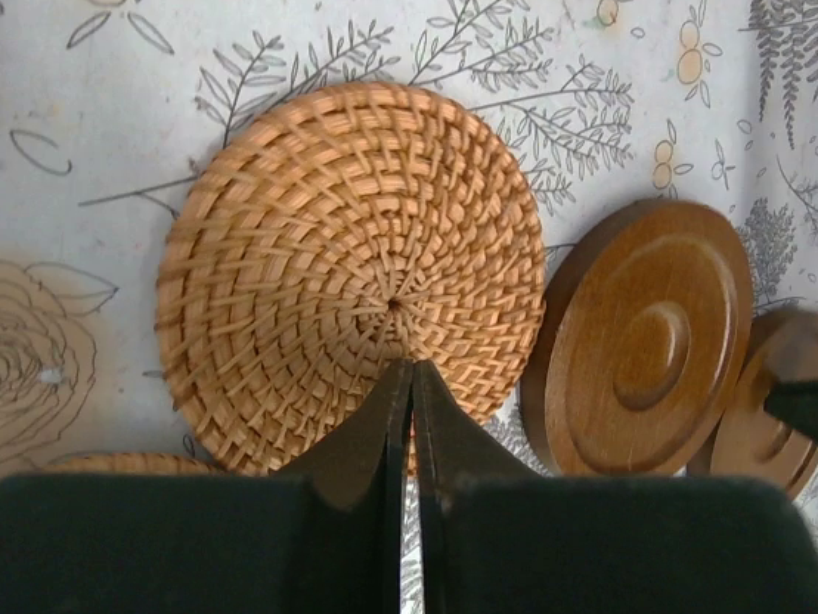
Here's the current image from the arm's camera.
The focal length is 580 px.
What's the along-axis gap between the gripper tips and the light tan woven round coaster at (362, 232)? 0.016 m
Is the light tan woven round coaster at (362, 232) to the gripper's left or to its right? left
